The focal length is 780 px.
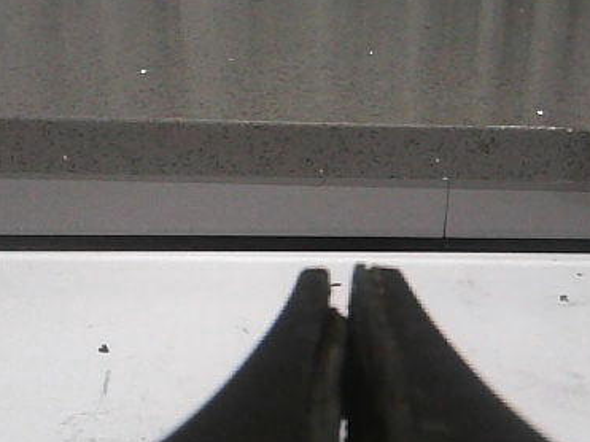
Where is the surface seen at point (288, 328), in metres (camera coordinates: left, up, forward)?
(0.001, -0.014, 0.104)

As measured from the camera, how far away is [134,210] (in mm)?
544

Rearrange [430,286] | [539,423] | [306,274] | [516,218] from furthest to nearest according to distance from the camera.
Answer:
[516,218]
[430,286]
[539,423]
[306,274]

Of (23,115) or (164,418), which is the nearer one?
(164,418)

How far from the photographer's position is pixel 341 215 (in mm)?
548

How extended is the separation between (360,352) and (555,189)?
463mm

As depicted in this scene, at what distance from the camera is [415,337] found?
97 mm

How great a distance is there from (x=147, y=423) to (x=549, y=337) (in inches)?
9.01

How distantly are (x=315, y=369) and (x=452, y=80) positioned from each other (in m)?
0.537

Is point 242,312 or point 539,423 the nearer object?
point 539,423

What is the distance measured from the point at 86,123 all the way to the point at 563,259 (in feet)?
1.092

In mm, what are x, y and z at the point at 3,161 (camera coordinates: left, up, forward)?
(187, 39, 520)

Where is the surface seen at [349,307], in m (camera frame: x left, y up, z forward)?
(-0.008, -0.013, 0.118)

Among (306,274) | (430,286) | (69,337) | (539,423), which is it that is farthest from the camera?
(430,286)

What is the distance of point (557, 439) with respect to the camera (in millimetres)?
387

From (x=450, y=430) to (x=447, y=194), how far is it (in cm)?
47.1

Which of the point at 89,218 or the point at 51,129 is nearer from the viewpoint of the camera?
the point at 51,129

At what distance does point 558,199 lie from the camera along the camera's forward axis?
1.760 ft

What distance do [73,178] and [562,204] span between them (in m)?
0.334

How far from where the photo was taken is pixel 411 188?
535mm

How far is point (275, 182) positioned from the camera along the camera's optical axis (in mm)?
531

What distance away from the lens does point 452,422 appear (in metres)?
0.078

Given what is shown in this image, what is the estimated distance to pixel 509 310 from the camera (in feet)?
1.577
